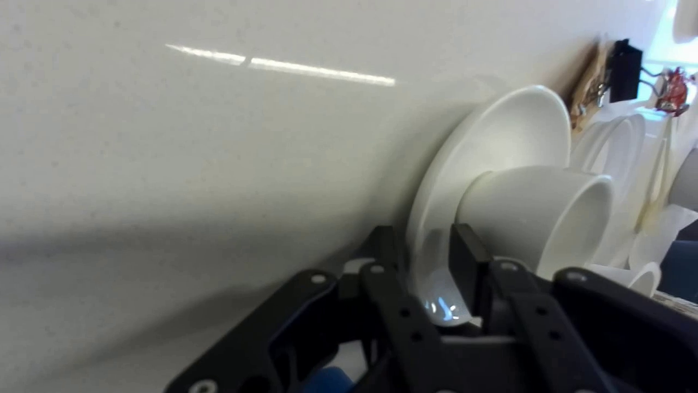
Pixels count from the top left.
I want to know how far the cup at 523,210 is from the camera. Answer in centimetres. 15.9 centimetres
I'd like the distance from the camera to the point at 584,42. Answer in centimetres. 22.0 centimetres
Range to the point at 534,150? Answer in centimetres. 20.0 centimetres
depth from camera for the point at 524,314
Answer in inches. 3.8 inches
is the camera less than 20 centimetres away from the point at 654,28 nope
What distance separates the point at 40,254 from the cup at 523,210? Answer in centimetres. 15.6 centimetres
